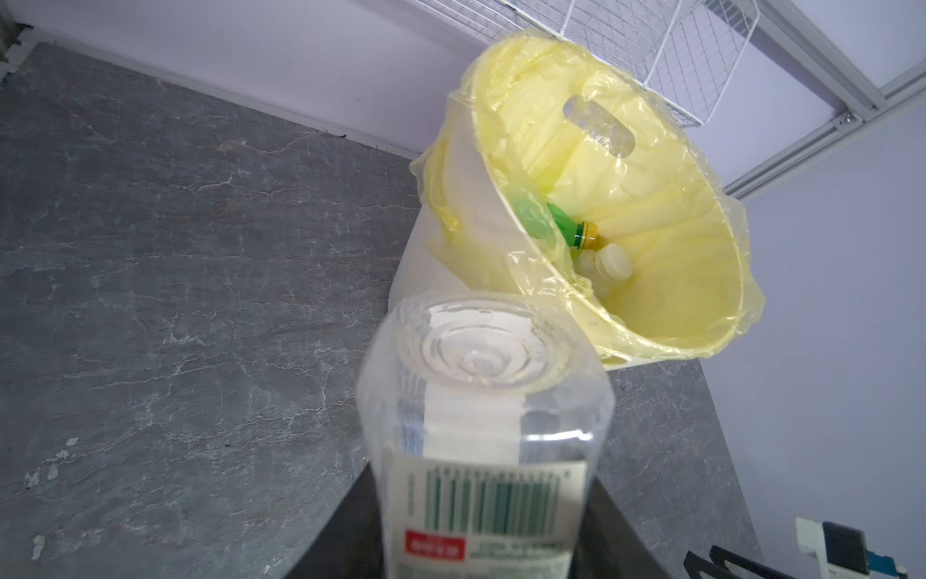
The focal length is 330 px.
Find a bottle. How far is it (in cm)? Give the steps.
Location: (605, 266)
Endpoints: (591, 249), (619, 283)
Apparent size = sqrt((619 - 591)^2 + (283 - 249)^2) = 44 px
True size: about 4.6 cm
Depth = focal length * true size / apparent size = 330 * 4.6 / 44 = 34.5 cm
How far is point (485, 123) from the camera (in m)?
0.188
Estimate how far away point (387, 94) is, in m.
0.504
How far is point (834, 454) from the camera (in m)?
0.533
